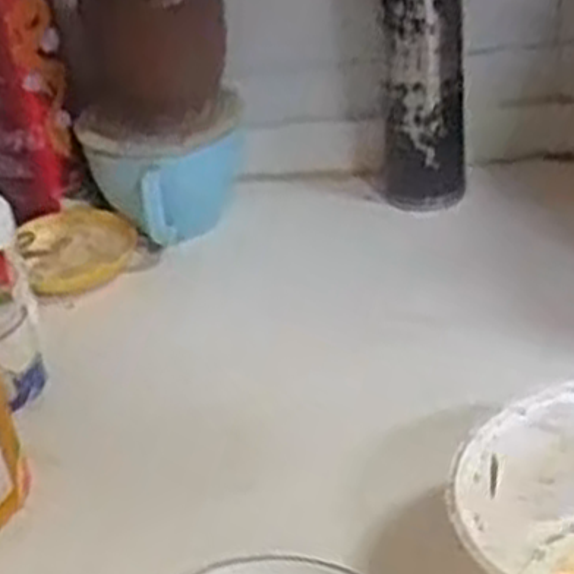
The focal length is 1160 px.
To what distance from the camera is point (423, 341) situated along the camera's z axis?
79.9 cm

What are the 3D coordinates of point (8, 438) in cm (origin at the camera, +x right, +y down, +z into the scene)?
(-15.9, 8.7, 66.6)

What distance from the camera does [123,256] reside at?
0.922m

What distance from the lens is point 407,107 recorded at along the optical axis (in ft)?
2.927

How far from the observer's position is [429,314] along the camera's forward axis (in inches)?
31.48

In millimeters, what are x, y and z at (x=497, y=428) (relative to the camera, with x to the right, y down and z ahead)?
(106, 71, 580)

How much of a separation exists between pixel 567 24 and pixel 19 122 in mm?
420

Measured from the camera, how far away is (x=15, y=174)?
94.2 centimetres

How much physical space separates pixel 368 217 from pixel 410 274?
10.4cm

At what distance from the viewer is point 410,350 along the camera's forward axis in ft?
2.620

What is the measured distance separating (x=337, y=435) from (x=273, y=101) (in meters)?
0.351

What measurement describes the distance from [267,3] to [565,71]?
0.815ft

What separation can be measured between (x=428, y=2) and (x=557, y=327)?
0.255 m

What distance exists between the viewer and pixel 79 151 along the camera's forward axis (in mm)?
910

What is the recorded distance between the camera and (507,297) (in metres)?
0.811

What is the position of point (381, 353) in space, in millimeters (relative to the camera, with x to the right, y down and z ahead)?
(65, 46, 800)

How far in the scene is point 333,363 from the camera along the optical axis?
793 mm
